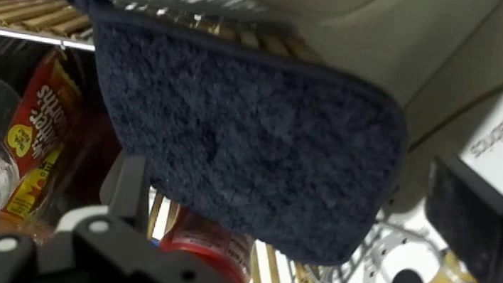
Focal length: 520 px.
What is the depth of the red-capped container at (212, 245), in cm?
37.5
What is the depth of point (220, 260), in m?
0.36
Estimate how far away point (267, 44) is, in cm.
31.8
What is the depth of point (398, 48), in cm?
34.2
